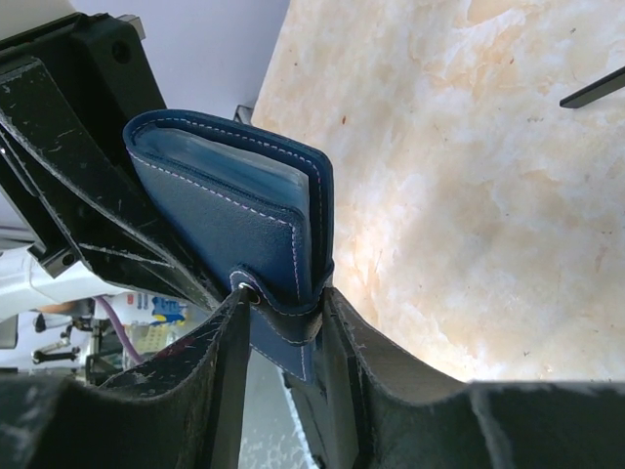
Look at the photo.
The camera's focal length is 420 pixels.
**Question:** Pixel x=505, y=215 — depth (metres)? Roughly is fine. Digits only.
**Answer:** 0.24

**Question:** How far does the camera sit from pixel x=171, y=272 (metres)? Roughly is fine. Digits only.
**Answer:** 0.18

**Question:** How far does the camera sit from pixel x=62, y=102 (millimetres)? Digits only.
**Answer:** 142

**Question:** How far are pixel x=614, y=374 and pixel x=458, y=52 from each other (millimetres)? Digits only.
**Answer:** 207

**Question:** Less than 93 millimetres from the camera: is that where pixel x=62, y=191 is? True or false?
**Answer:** False

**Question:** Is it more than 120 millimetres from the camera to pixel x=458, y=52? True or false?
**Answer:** True

